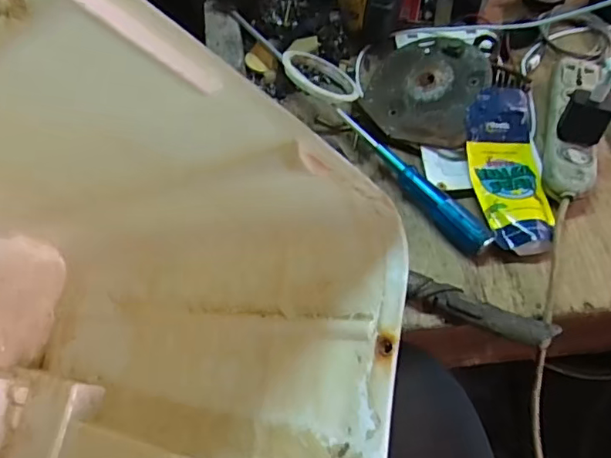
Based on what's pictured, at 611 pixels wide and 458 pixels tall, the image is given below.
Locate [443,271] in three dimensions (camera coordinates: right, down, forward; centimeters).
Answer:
(12.2, 3.8, 48.1)

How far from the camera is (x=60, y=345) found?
2.007 feet

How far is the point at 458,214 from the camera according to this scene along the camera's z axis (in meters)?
0.49

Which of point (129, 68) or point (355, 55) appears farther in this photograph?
point (355, 55)

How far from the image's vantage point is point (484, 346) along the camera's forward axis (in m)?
0.51

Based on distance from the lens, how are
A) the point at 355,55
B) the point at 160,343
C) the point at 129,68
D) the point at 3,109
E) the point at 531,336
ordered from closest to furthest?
1. the point at 129,68
2. the point at 3,109
3. the point at 531,336
4. the point at 160,343
5. the point at 355,55

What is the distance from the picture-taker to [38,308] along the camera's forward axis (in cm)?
62.2

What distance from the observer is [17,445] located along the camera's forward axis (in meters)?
0.53

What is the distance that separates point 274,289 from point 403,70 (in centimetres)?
30.1

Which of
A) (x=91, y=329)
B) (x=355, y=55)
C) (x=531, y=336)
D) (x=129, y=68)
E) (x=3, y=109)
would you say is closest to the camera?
(x=129, y=68)

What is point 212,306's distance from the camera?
45.2 cm

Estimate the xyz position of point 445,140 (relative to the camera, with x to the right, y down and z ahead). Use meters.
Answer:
(0.134, -0.085, 0.523)

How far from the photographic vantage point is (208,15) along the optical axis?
0.64 metres

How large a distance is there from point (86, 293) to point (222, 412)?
0.896 ft

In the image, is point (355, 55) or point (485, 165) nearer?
point (485, 165)

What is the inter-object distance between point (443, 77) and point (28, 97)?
401 millimetres

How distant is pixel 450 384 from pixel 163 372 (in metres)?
0.24

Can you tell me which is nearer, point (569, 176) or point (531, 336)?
point (531, 336)

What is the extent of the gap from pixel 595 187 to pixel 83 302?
0.53m

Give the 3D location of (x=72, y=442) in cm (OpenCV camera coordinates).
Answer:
(-20.0, 18.3, 48.1)

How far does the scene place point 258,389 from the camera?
38.4 cm

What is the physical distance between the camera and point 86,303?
594 mm

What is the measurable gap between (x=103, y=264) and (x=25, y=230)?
10.7cm
